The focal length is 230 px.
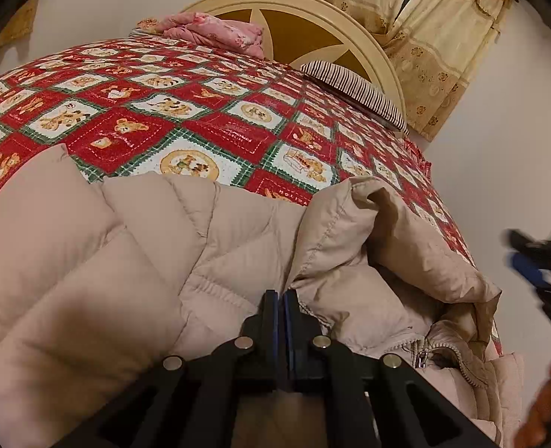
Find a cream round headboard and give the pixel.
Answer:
[299, 28]

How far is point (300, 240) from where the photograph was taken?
128 millimetres

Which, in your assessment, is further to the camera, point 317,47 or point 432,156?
point 432,156

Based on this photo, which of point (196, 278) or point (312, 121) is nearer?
point (196, 278)

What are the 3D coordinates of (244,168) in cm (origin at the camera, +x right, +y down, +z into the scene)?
(-2.9, -5.2, 21.3)

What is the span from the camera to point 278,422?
60 mm

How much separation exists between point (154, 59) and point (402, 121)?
1130mm

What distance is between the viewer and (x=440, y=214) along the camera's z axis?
466 mm

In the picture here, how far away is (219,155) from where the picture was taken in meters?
0.208

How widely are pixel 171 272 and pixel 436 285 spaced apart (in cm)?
16.2

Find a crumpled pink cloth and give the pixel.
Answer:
(217, 28)

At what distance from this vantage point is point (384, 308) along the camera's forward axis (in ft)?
0.378

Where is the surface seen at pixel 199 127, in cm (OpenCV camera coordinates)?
(-8.1, -10.4, 22.4)

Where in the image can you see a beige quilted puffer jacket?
[124,259]

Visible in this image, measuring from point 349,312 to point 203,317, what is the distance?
0.073 m

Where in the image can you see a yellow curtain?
(441, 35)

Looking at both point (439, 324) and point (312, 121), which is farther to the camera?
point (312, 121)

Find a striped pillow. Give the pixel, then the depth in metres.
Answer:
(352, 87), 0.956 metres

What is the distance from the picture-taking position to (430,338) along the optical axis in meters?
0.130

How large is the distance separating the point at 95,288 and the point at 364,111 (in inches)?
48.29

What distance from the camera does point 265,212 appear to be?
14.1 centimetres

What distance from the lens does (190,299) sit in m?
0.092
